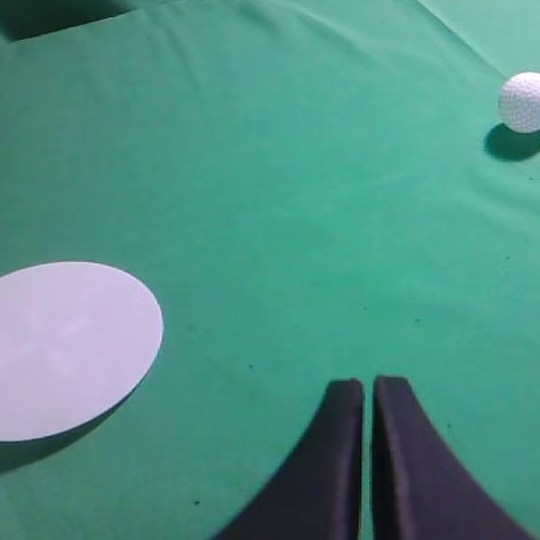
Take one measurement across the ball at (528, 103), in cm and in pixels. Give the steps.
True size ~ 3.8 cm
Edge pixels: (528, 73), (528, 131)
Size in the image = 131 - 73 = 58 px
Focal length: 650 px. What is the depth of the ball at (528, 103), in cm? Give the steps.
Depth = focal length * true size / size in the image = 650 * 3.8 / 58 = 42.6 cm
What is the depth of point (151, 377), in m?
0.339
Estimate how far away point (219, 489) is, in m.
0.294
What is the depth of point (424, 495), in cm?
7.9
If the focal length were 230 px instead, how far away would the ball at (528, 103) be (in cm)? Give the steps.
Depth = focal length * true size / size in the image = 230 * 3.8 / 58 = 15.1 cm
